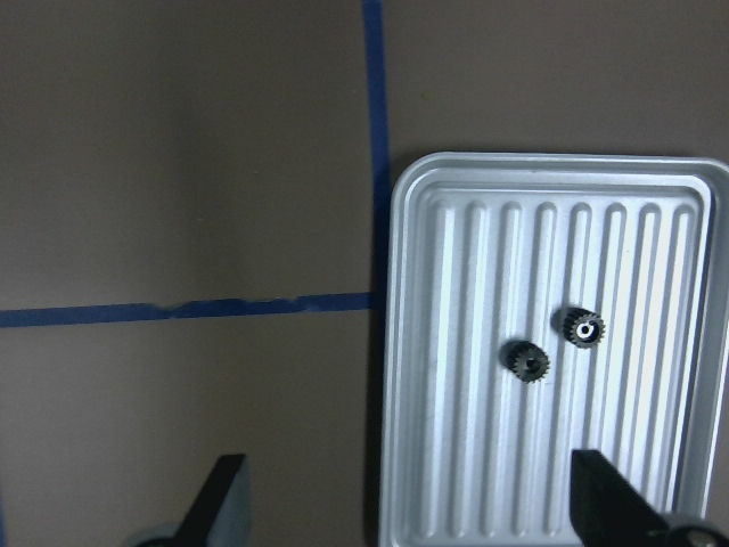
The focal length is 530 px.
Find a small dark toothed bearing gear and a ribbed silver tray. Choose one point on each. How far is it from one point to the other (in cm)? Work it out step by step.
Small dark toothed bearing gear: at (583, 325), depth ≈ 30.0 cm
Ribbed silver tray: at (507, 238), depth ≈ 29.9 cm
Offset across the image ≈ 6.5 cm
Depth offset = 30.0 − 29.9 = 0.1 cm
Total distance = √(offset across the image² + depth offset²) = √(6.5² + 0.1²) = 6.5 cm
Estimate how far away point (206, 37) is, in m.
0.281
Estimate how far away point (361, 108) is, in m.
0.289
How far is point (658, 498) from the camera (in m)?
0.329
